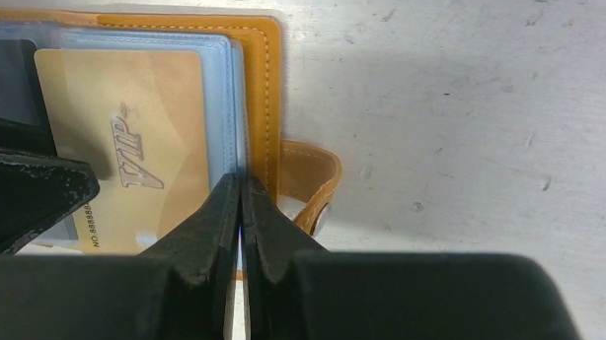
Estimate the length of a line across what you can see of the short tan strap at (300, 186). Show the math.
Actual size: about 1.8 cm
Endpoints: (280, 181), (332, 196)
Apparent size = sqrt((332 - 280)^2 + (196 - 181)^2) = 54 px
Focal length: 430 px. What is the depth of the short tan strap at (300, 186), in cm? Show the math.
Distance = focal length * actual size / apparent size = 430 * 1.8 / 54 = 14.3 cm
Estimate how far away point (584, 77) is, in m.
0.115
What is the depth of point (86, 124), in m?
0.147
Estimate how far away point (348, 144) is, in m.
0.140
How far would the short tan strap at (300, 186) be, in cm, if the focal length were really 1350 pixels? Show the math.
Distance = focal length * actual size / apparent size = 1350 * 1.8 / 54 = 45.0 cm
